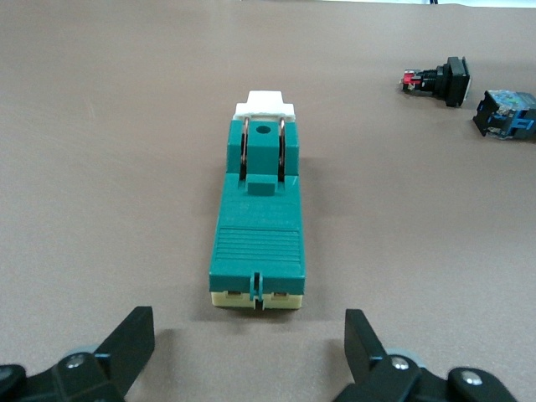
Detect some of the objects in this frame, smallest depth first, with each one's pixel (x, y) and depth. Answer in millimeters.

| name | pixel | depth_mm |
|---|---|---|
| teal plastic knife switch | [258, 259] | 149 |
| blue black electrical component | [502, 114] | 277 |

